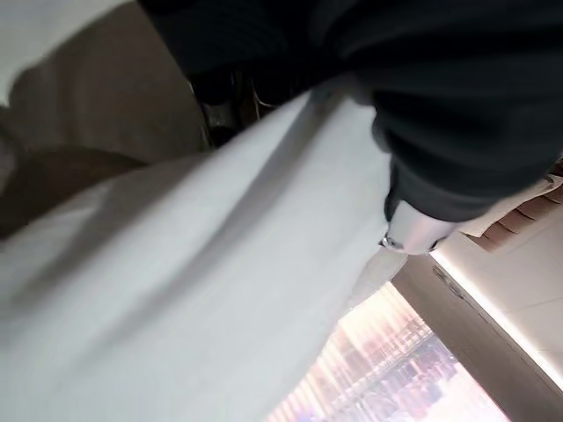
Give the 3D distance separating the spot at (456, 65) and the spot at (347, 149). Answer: Around 4.2 centimetres.
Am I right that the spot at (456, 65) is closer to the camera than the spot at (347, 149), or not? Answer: Yes.
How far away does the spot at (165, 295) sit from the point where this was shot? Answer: Roughly 8.9 centimetres.
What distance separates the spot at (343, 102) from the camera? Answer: Roughly 8.3 centimetres.
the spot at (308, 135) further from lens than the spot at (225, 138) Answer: No.
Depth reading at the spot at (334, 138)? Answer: It's about 8.7 centimetres away.
